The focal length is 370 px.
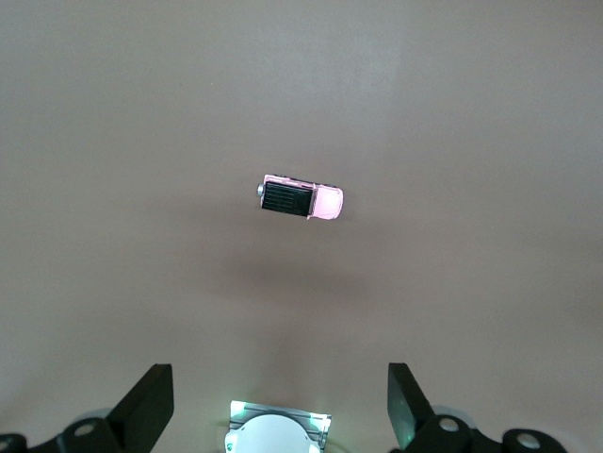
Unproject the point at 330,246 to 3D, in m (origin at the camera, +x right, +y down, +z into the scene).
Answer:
(0.043, 0.027, 0.606)

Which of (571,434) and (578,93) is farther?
(571,434)

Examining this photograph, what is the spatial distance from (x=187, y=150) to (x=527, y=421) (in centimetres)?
79.2

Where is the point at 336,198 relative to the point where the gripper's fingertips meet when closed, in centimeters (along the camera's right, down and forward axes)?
(6.0, -11.1, 39.6)

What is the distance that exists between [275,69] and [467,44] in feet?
0.909

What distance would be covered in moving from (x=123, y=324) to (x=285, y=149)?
42.5cm

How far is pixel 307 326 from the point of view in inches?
25.44

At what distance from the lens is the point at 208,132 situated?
1.831ft

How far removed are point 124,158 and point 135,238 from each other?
0.433 ft

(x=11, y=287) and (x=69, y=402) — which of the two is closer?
(x=11, y=287)

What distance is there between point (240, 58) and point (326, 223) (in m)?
0.278

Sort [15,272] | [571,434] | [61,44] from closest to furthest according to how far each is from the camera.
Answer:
[61,44]
[15,272]
[571,434]

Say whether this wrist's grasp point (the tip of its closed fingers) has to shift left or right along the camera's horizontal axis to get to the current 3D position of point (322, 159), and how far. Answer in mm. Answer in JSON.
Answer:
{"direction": "right", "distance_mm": 39}

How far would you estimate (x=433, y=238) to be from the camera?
0.598 m

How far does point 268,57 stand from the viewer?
1.727 feet

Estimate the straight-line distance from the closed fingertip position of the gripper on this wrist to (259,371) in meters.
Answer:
0.553

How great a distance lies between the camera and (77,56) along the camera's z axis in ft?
1.741

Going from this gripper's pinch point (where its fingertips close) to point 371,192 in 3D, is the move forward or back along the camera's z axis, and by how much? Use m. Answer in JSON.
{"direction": "forward", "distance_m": 0.415}

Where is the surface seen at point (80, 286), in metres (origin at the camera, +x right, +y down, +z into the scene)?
(-0.392, 0.098, 0.634)

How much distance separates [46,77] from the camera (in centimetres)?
54.0

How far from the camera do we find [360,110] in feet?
1.787

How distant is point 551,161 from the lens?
1.834ft

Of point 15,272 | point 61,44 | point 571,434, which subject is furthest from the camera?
point 571,434

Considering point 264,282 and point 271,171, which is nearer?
point 271,171

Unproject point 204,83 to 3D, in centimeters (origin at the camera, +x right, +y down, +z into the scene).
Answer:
(-14.7, -21.7, 53.8)

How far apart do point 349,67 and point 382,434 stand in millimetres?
667

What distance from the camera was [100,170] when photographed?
0.577 m
